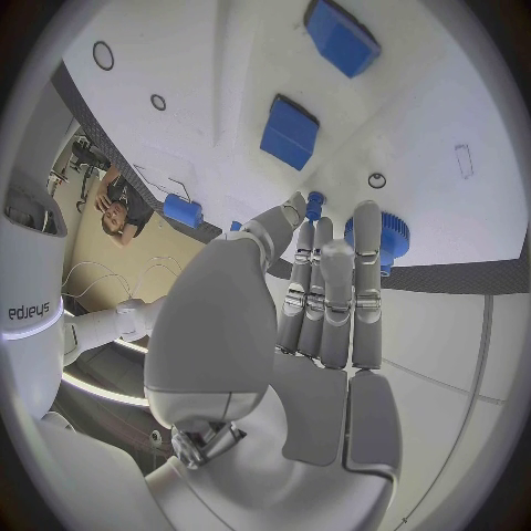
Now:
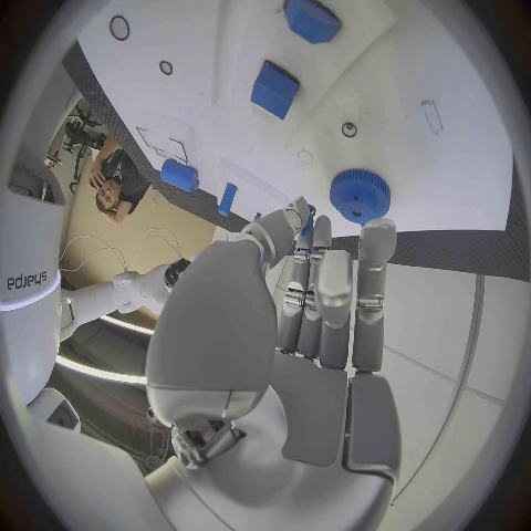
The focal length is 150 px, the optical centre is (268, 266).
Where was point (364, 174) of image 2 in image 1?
[383, 217]
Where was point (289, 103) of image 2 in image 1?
[305, 150]
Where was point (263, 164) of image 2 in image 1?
[272, 204]
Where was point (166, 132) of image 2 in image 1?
[165, 170]
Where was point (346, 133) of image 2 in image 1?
[372, 182]
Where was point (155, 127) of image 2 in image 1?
[154, 165]
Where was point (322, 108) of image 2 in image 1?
[342, 150]
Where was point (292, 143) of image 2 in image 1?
[305, 185]
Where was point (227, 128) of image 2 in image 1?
[231, 168]
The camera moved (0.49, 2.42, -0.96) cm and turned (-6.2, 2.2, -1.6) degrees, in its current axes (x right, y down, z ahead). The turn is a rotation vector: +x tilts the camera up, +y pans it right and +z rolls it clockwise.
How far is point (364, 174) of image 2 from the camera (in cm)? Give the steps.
In image 1: (383, 217)
Lens distortion: too large to triangulate
Estimated depth ~ 10.1 cm
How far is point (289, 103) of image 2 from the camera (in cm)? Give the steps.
In image 1: (305, 150)
Lens distortion: too large to triangulate
Estimated depth ~ 6.0 cm
